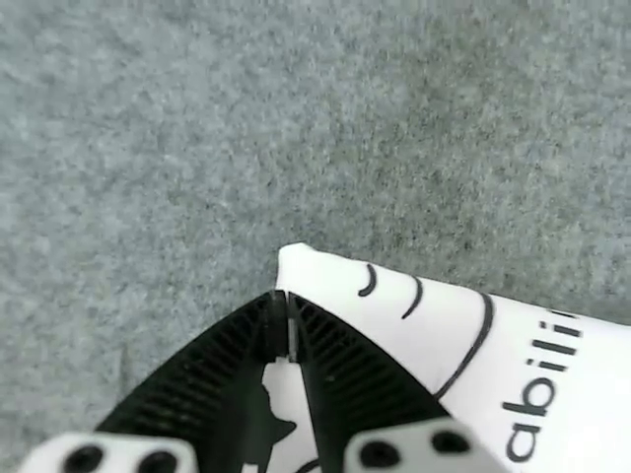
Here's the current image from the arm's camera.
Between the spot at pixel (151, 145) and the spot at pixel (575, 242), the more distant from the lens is the spot at pixel (575, 242).
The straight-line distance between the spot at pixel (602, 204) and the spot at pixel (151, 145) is 16.1 cm.
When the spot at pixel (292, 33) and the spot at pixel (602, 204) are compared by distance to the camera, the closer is the spot at pixel (292, 33).
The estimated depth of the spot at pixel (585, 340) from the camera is 14.9 cm.
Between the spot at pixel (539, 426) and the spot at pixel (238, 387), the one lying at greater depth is the spot at pixel (539, 426).
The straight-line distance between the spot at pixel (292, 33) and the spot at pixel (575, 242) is 12.5 cm.
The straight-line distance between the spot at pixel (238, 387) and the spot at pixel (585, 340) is 12.0 cm.
